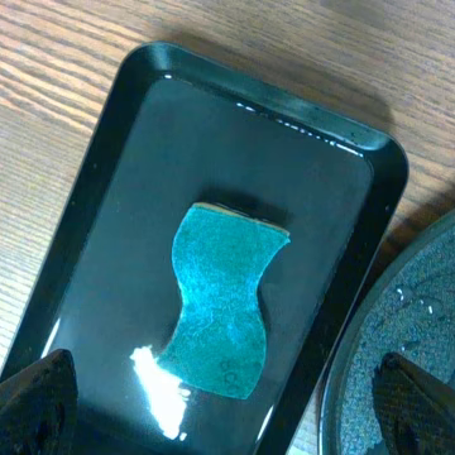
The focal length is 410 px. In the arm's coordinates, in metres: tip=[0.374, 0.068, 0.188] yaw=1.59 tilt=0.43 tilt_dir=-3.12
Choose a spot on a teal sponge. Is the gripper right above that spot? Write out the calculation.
Teal sponge: at (219, 303)
Where the gripper would land: (225, 274)
Gap right in the picture ≈ -0.003 m
Gap up in the picture ≈ -0.019 m
Picture right, in the arm's axes = (cos(yaw), sin(yaw)) = (cos(1.59), sin(1.59)) = (-0.019, 1.000)
Picture up, in the arm's axes = (-sin(yaw), cos(yaw)) = (-1.000, -0.019)
Move = gap right × picture right + gap up × picture up = -0.003 × (-0.019, 1.000) + (-0.019) × (-1.000, -0.019) = (0.019, -0.003) m
New position = tip + move = (0.374, 0.068) + (0.019, -0.003) = (0.393, 0.065) m
Length of the move = √(0.019² + (-0.003)²) = 0.019 m
Lined up (within 0.02 m)? 0.019 < 0.02, so yes
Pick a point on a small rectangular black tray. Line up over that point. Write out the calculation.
Small rectangular black tray: at (109, 228)
Where the gripper would land: (225, 274)
Gap right in the picture ≈ -0.083 m
Gap up in the picture ≈ 0.029 m
Picture right, in the arm's axes = (cos(yaw), sin(yaw)) = (cos(1.59), sin(1.59)) = (-0.019, 1.000)
Picture up, in the arm's axes = (-sin(yaw), cos(yaw)) = (-1.000, -0.019)
Move = gap right × picture right + gap up × picture up = -0.083 × (-0.019, 1.000) + 0.029 × (-1.000, -0.019) = (-0.027, -0.084) m
New position = tip + move = (0.374, 0.068) + (-0.027, -0.084) = (0.347, -0.016) m
Length of the move = √((-0.027)² + (-0.084)²) = 0.088 m
Already lined up (within 0.02 m)? 0.088 ≥ 0.02, so no
